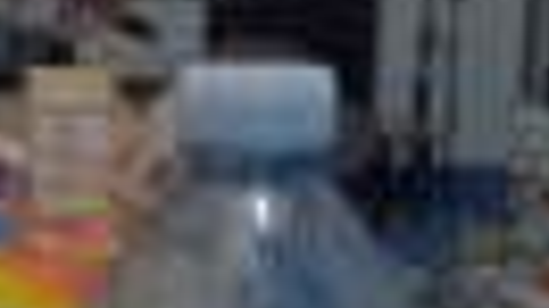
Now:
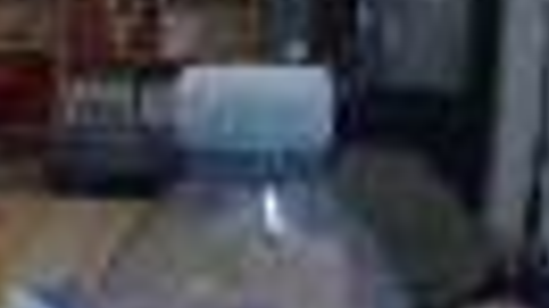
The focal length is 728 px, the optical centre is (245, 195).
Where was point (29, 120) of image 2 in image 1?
out of view
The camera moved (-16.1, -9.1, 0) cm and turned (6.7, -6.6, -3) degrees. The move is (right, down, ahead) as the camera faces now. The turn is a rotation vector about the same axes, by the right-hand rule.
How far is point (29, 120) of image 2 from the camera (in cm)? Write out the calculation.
In image 1: out of view, so can't triangulate
Depth by eye ≈ 330.0 cm
